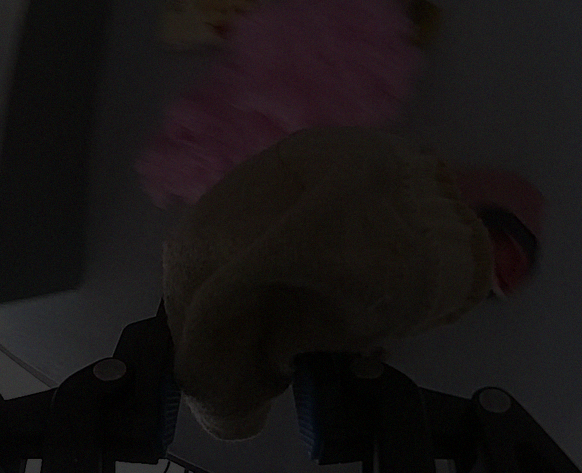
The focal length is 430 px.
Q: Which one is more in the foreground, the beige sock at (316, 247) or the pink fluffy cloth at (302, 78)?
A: The beige sock.
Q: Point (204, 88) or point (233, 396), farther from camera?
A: Point (204, 88).
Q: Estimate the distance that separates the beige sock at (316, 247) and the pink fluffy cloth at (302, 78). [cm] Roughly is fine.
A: Approximately 13 cm.
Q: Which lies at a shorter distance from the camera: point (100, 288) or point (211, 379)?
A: Point (211, 379).
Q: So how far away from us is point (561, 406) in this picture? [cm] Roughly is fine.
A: Approximately 26 cm.
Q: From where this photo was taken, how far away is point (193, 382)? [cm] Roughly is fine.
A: Approximately 9 cm.
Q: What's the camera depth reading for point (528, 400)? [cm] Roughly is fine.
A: Approximately 26 cm.
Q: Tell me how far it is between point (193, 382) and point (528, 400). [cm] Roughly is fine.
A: Approximately 27 cm.
